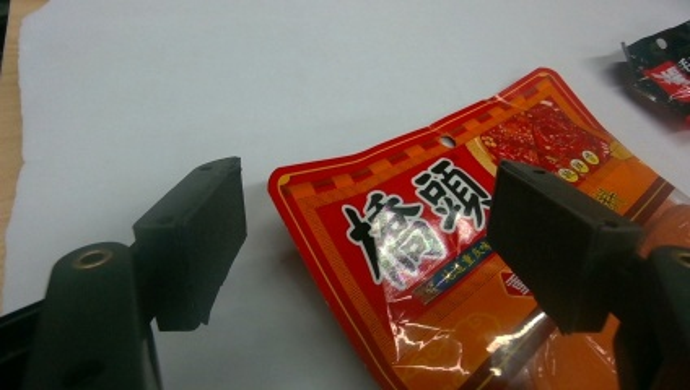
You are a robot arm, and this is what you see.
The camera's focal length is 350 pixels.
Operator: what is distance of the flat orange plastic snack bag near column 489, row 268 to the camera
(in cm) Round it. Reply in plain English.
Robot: The distance between the lens and the flat orange plastic snack bag near column 489, row 268 is 12 cm.
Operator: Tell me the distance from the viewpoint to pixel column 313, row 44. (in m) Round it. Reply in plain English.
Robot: Pixel column 313, row 44 has a depth from the camera of 0.18 m.
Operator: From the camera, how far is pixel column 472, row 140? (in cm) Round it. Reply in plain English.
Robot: Seen from the camera, pixel column 472, row 140 lies at a depth of 16 cm.
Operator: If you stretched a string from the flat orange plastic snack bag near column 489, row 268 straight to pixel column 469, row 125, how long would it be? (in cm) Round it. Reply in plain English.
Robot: The Euclidean distance from the flat orange plastic snack bag near column 489, row 268 to pixel column 469, row 125 measures 8 cm.
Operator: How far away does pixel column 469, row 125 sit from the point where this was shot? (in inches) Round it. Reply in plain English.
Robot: In this image, the depth of pixel column 469, row 125 is roughly 7 in.
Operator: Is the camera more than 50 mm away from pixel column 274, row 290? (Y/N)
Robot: Y
